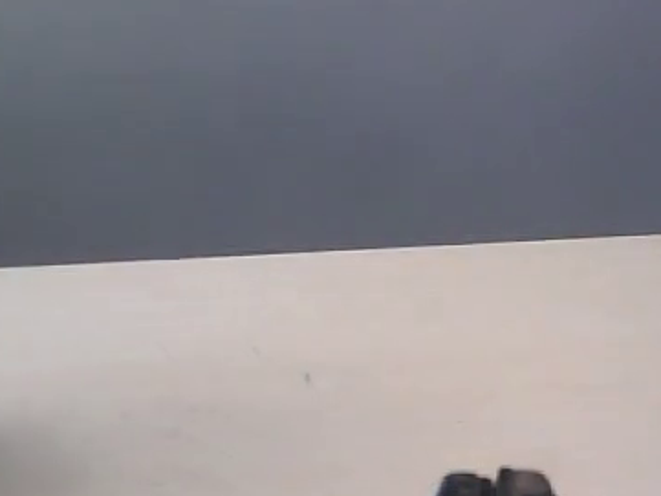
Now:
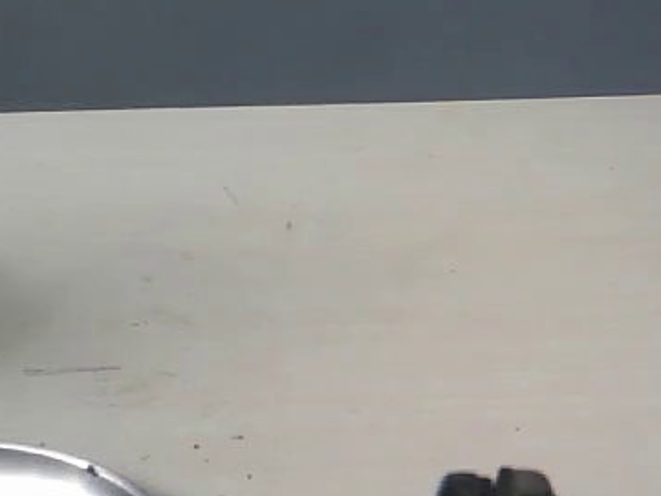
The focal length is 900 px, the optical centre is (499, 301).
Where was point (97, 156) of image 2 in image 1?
[127, 311]
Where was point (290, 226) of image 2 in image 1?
[307, 378]
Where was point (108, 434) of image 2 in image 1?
out of view
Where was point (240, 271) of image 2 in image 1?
[261, 427]
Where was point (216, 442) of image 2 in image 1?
out of view
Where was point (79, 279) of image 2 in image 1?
[109, 437]
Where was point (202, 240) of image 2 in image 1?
[224, 395]
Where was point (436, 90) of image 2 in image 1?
[444, 229]
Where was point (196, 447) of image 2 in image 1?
out of view
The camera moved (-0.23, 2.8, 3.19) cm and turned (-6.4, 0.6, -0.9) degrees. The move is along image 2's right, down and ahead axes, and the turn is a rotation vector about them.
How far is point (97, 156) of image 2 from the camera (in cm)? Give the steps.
In image 1: (127, 311)
Lens distortion: small
With the camera's turn undone = (127, 311) rotated by (6.4, -0.6, 0.9) degrees = (115, 204)
Parallax in y = 204 - 156 = 48 px
Pixels from centre = 204 - 301 = -97 px
Depth = (focal length * move down - pixels from centre * move ahead) / parallax = (900 * 2.8 - (-97) * 3.19) / 48 = (2520 - (-309.43)) / 48 = 2829.43 / 48 = 58.9 cm
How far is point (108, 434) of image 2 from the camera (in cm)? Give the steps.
In image 1: out of view, so can't triangulate
Estimated depth ≈ 38.7 cm
